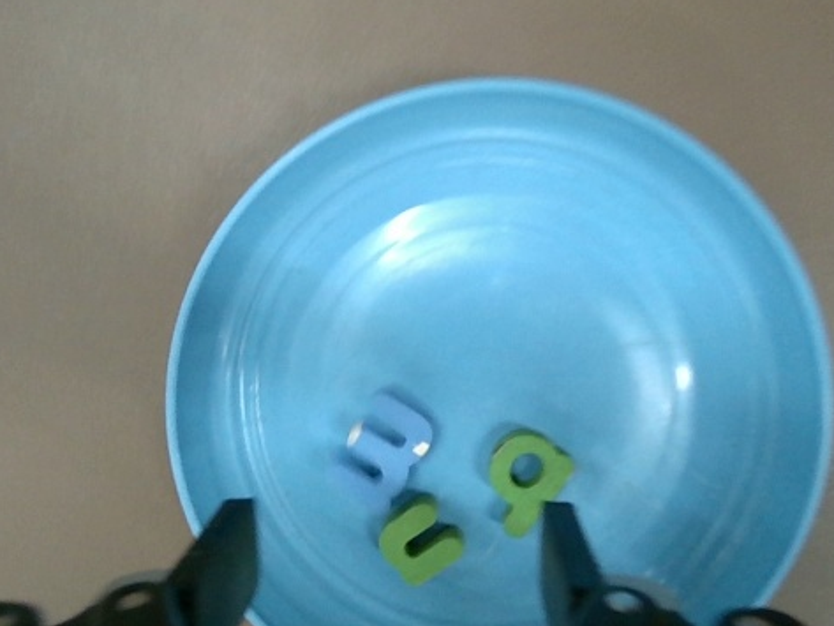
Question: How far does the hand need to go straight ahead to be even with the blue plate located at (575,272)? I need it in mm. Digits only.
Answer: 62

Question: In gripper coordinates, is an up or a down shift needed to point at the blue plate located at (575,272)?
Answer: up

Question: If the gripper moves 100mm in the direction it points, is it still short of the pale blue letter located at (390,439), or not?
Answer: No

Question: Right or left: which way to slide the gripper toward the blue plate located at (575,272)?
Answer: right

